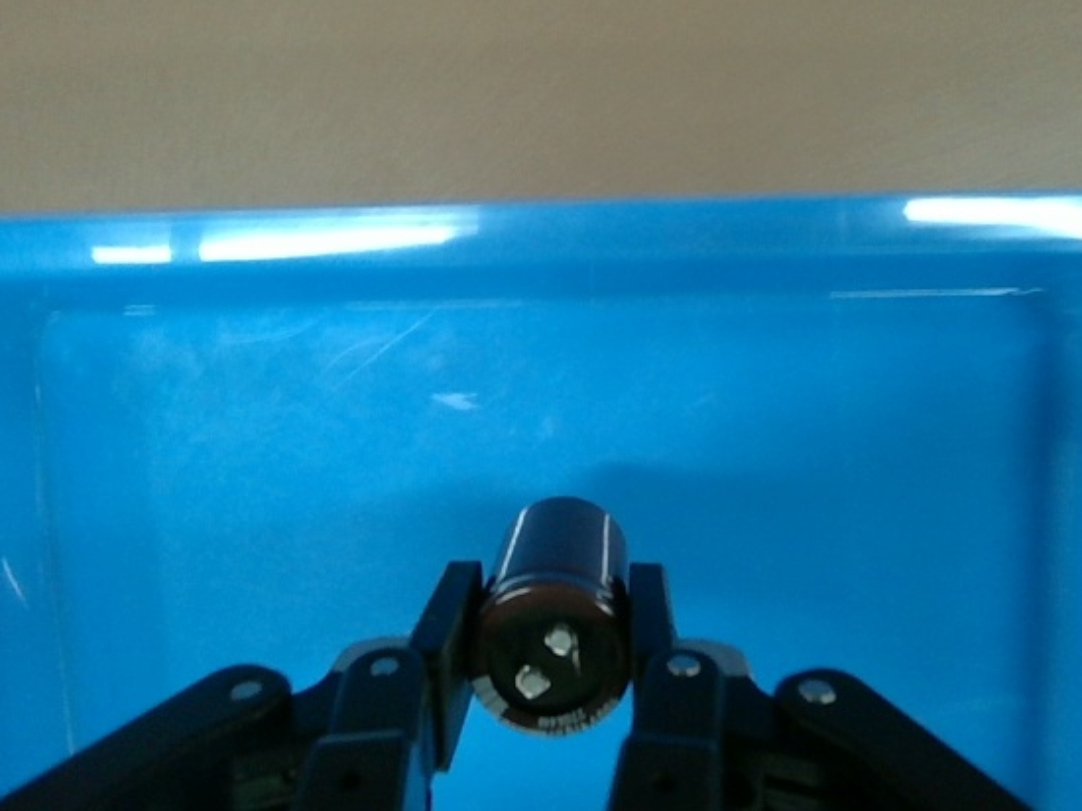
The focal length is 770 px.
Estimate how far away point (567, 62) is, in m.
0.200
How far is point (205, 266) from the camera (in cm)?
18.1
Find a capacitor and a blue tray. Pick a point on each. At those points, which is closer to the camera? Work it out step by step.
Capacitor: pixel (551, 624), depth ≈ 13.3 cm
Blue tray: pixel (901, 432), depth ≈ 21.2 cm
Depths: 13.3 < 21.2
Answer: capacitor
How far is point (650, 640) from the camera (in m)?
0.129
